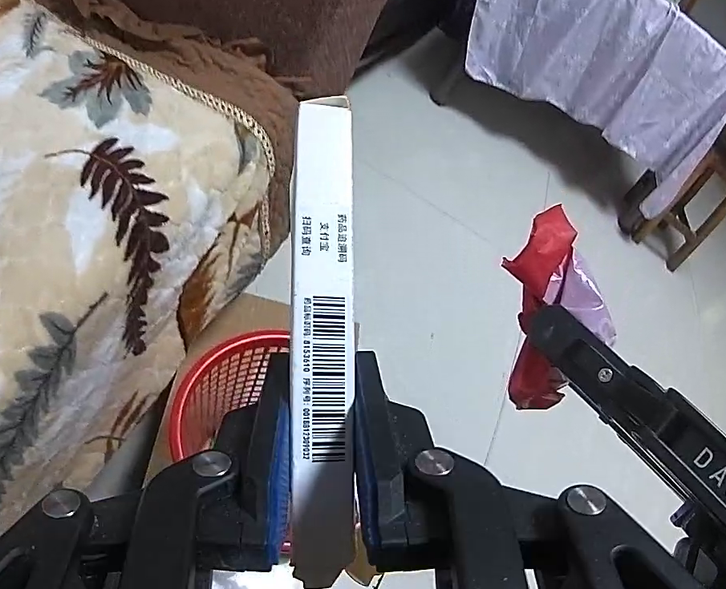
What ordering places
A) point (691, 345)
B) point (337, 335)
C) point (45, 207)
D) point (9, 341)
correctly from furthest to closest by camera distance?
point (691, 345) → point (45, 207) → point (9, 341) → point (337, 335)

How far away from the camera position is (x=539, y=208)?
1.509m

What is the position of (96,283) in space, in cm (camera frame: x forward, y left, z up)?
(32.2, 19.3, 0.4)

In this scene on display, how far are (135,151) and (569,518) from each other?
1.386 ft

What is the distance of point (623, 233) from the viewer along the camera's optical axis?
168.0 cm

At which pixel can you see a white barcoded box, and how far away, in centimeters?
(322, 268), 11.0 centimeters

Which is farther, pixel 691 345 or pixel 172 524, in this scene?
pixel 691 345

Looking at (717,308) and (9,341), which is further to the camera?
(717,308)

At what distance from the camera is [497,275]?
1210 mm

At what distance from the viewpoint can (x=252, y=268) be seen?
56.9cm

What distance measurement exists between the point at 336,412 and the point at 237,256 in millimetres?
419

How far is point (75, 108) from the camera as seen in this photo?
0.383 m

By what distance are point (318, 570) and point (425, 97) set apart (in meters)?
1.769

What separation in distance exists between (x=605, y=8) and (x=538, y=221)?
1.514 metres

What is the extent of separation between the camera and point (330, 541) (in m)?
0.100

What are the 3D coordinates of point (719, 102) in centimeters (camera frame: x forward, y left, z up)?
(123.8, -121.1, 58.7)

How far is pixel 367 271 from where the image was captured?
3.397 feet

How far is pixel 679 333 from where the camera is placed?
1440mm
